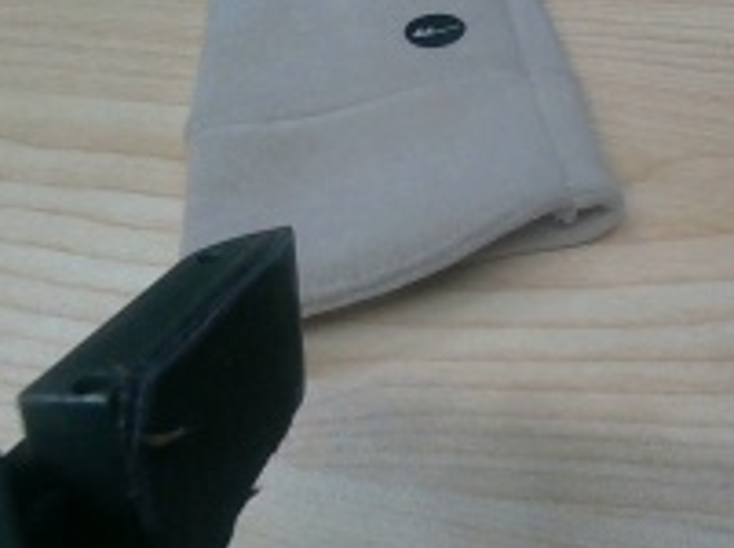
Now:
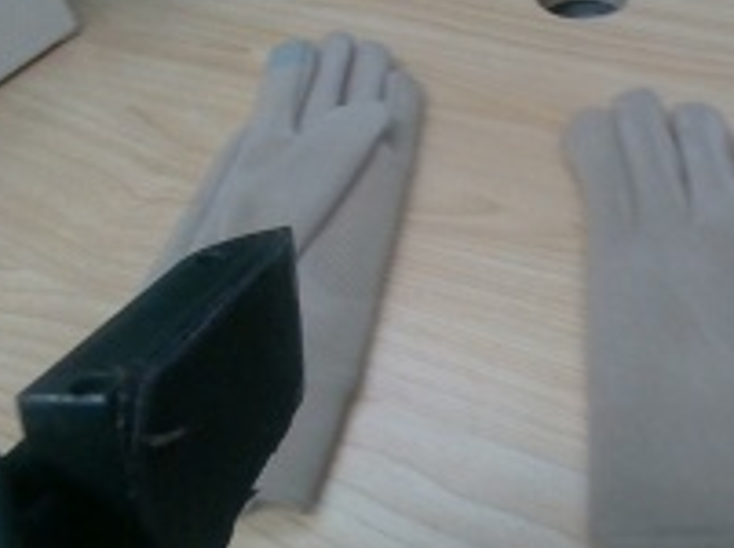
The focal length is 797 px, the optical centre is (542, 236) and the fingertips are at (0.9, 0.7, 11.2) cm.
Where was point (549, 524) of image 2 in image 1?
[148, 153]
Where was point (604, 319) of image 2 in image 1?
out of view
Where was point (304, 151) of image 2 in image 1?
out of view
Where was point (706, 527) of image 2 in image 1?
[324, 104]
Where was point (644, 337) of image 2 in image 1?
out of view
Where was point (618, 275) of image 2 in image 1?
out of view
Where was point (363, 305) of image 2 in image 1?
out of view
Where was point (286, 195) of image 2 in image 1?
out of view
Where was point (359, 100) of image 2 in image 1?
out of view
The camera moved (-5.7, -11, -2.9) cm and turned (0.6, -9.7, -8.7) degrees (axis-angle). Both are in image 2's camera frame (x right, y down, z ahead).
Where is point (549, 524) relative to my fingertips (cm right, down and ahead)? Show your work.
In image 1: (148, 153)
Lens distortion: small
Without the rotation = (148, 153) rotated by (-0.6, 9.7, 8.7) degrees = (319, 121)
Disparity in y = 121 - 524 = -403 px
Pixels from centre = 121 - 236 = -115 px
Depth = (focal length * move down - pixels from centre * move ahead) / disparity = (797 * (-11) - (-115) * (-2.9)) / (-403) = (-8767 - 333.5) / (-403) = -9100.5 / (-403) = 22.6 cm
Right of the camera = (x - centre x) * depth / focal length = (549 - 542) * 22.6 / 797 = 0.2 cm
Down from the camera = (y - centre y) * depth / focal length = (524 - 236) * 22.6 / 797 = 8.2 cm
Offset = (right, down, depth) - fingertips = (0.2, 8.2, 22.6) - (0.9, 0.7, 11.2) = (-0.7, 7.5, 11.4) cm
Between the fingers? no
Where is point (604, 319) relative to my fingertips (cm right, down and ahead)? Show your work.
In image 1: out of view, so can't triangulate
Depth by eye ~ 26.2 cm
Right of the camera = (x - centre x) * depth / focal length = (604 - 542) * 26.2 / 797 = 2.0 cm
Down from the camera = (y - centre y) * depth / focal length = (319 - 236) * 26.2 / 797 = 2.7 cm
Offset = (right, down, depth) - fingertips = (2.0, 2.7, 26.2) - (0.9, 0.7, 11.2) = (1.1, 2.0, 15.0) cm
Between the fingers? no
